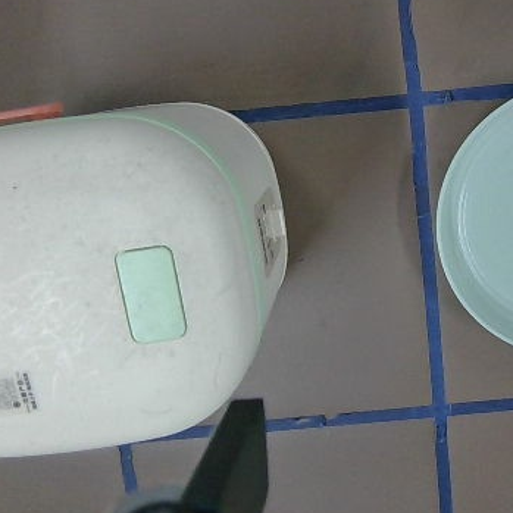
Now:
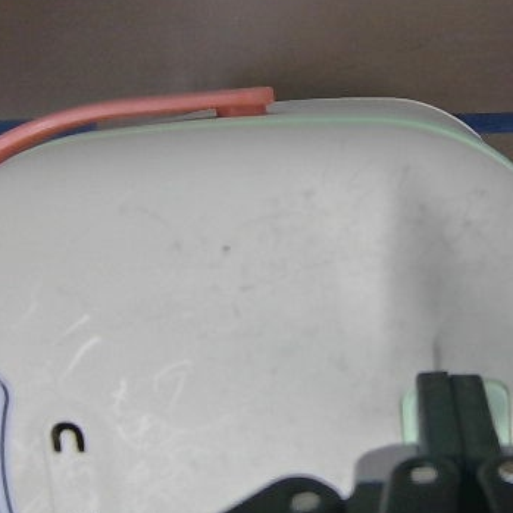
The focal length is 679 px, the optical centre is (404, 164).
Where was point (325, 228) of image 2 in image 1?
[65, 173]
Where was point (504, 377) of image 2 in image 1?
[168, 243]
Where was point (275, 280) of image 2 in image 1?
[41, 201]
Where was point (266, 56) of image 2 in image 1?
[107, 80]
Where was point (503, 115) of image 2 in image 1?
[274, 108]
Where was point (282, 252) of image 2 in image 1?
[44, 187]
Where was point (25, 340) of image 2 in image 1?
out of view
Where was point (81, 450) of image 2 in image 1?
out of view
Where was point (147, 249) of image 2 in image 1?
out of view
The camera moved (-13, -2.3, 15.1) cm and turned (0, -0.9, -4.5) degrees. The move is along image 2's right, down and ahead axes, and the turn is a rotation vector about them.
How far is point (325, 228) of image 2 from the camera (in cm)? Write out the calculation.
Match in image 1: (65, 173)
Lens distortion: small
With the camera's turn undone = (65, 173) rotated by (0, 0.9, 4.5) degrees = (79, 147)
Parallax in x = 79 - 325 = -246 px
Pixels from centre = 79 - 404 = -325 px
Depth = (focal length * move right - pixels from centre * move ahead) / parallax = (679 * (-13) - (-325) * 15.1) / (-246) = (-8827 - (-4907.5)) / (-246) = -3919.5 / (-246) = 15.9 cm
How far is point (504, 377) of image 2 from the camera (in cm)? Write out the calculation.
Match in image 1: (168, 243)
Lens distortion: small
With the camera's turn undone = (168, 243) rotated by (0, 0.9, 4.5) degrees = (174, 224)
Parallax in x = 174 - 504 = -330 px
Pixels from centre = 174 - 404 = -230 px
Depth = (focal length * move right - pixels from centre * move ahead) / parallax = (679 * (-13) - (-230) * 15.1) / (-330) = (-8827 - (-3473)) / (-330) = -5354 / (-330) = 16.2 cm
